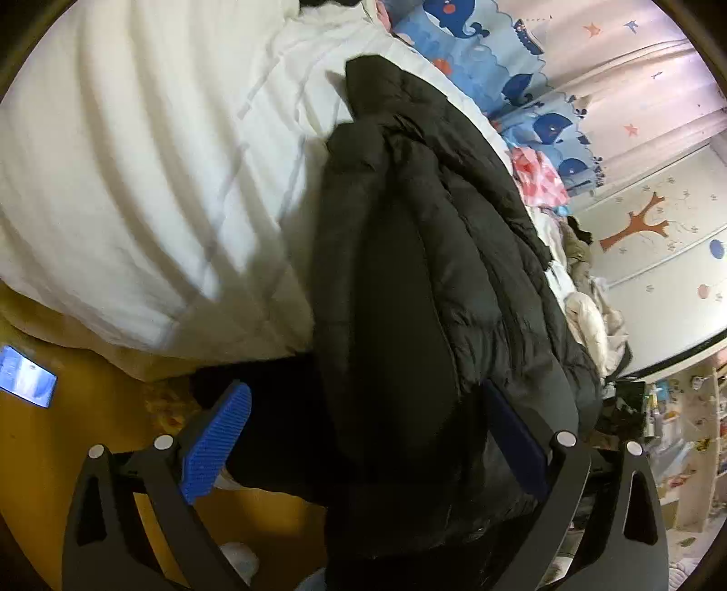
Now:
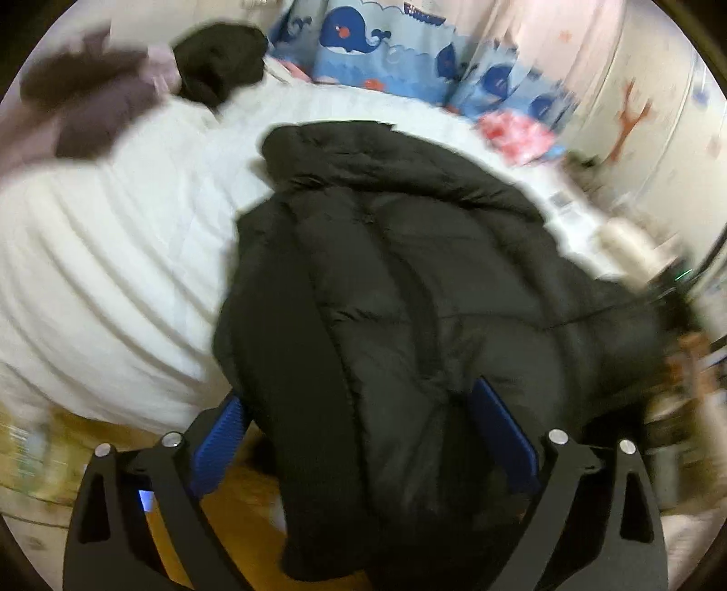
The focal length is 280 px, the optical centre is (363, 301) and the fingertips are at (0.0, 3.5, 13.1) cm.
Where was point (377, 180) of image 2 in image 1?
[464, 165]
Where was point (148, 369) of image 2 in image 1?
[141, 260]
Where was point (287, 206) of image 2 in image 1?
[389, 145]
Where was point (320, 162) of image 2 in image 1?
[424, 116]
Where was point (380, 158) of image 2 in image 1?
[469, 145]
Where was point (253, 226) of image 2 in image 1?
[357, 153]
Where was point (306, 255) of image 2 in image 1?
[415, 218]
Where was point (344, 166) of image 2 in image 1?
[446, 135]
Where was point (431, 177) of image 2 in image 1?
[501, 189]
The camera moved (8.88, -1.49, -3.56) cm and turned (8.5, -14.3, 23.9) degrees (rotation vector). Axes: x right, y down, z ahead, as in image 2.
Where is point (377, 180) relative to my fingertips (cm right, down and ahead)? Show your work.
Same point in image 1: (464, 165)
Lens distortion: large, but it mostly cancels out here
Without the rotation = (464, 165) rotated by (-8.5, 14.3, -23.9) degrees = (478, 158)
Shift in x = 478 − 377 = 101 px
Pixels from centre = 478 − 363 = 115 px
Depth = (focal length × move right − pixels from centre × move ahead) / shift = (280 × 8.88 − 115 × (-3.56)) / 101 = (2486.4 − (-409.4)) / 101 = 2895.8 / 101 = 28.7 cm
Right of the camera ≈ 1.5 cm
Down from the camera ≈ -13.3 cm
From the fingertips = (right, down, depth) − fingertips = (1.5, -13.3, 28.7) − (0.0, 3.5, 13.1) = (1.5, -16.8, 15.6) cm
Between the fingers? no
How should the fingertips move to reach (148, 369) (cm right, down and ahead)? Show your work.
Same point in image 1: (141, 260)
Lens distortion: too large to triangulate
Estimated depth ≈ 15.9 cm
Right of the camera ≈ -16.2 cm
Down from the camera ≈ 5.1 cm
From the fingertips = (right, down, depth) − fingertips = (-16.2, 5.1, 15.9) − (0.0, 3.5, 13.1) = (-16.2, 1.6, 2.8) cm
Between the fingers? no
